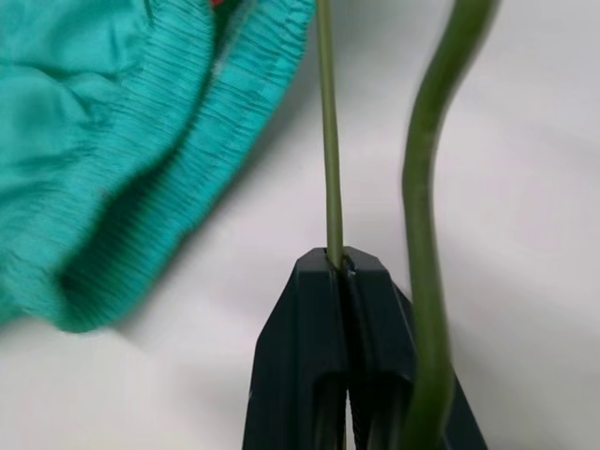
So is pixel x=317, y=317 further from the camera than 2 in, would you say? Yes.
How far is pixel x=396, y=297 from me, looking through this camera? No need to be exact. About 7 cm from the camera.
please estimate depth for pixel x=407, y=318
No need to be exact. Roughly 6 cm.
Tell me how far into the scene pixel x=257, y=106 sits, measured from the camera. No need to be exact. Around 11 cm.
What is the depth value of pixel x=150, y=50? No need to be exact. I'd estimate 11 cm.
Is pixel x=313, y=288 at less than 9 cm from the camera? Yes.
